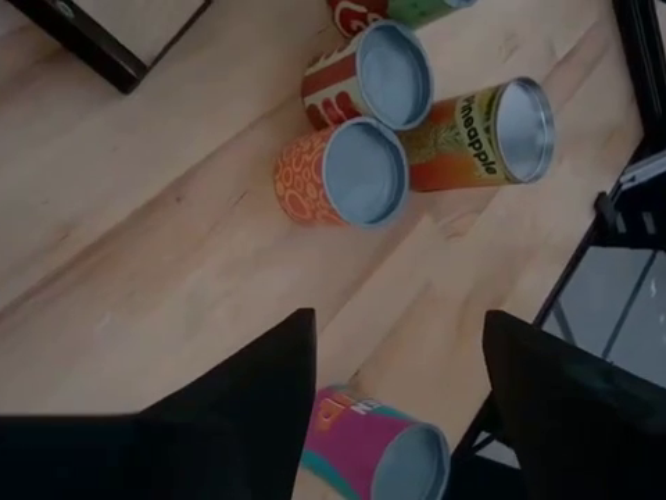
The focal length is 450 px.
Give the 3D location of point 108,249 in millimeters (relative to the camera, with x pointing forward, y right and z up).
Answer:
(238, -115, 0)

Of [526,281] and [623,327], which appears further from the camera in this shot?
[623,327]

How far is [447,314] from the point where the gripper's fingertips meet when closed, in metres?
0.300

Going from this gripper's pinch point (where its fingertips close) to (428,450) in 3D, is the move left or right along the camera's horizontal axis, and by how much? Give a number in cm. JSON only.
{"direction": "right", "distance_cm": 4.0}

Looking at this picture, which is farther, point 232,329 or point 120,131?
point 232,329

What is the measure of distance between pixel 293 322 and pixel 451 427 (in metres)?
0.362

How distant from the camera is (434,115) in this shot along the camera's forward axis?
0.309 meters

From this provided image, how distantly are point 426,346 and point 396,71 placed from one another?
8.78 inches

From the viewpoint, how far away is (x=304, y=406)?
0.300 ft

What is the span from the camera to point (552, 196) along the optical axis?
0.487 m

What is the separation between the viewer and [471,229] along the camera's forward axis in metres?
0.406

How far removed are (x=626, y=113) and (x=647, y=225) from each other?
0.741 ft

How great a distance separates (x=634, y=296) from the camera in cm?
265.9

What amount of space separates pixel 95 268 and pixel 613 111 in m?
0.625

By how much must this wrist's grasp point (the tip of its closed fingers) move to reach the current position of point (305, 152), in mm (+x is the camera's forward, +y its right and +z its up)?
(154, -33, 77)

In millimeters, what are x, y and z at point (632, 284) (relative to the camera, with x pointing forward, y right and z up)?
(2622, 1840, -210)

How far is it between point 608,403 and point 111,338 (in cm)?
23.9

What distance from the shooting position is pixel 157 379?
0.255m

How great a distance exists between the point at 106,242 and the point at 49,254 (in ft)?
0.082

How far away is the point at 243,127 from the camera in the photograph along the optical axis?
0.276 meters

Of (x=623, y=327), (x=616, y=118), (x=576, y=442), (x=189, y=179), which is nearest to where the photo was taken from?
(x=576, y=442)

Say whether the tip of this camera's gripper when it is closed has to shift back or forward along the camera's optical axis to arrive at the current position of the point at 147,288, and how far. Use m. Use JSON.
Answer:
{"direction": "forward", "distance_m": 0.142}

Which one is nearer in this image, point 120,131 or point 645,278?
point 120,131

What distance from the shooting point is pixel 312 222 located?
0.285 metres

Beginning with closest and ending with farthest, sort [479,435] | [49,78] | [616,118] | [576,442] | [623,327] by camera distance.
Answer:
[576,442] → [49,78] → [479,435] → [616,118] → [623,327]

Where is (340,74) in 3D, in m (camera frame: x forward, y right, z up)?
(0.264, 0.005, 0.103)

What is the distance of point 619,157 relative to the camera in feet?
1.908
